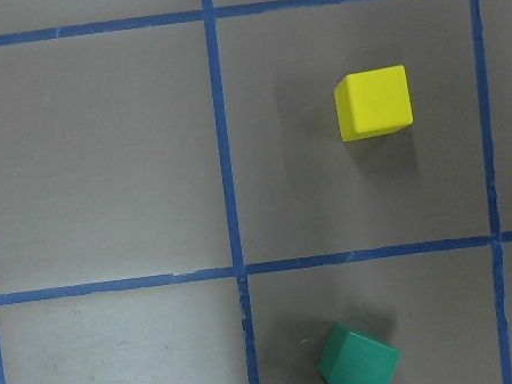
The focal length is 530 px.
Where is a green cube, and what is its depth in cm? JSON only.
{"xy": [359, 362], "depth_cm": 45.1}
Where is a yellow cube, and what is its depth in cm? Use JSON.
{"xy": [373, 101], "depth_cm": 44.3}
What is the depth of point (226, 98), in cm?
49.1
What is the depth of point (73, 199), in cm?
49.7
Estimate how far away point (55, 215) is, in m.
0.497
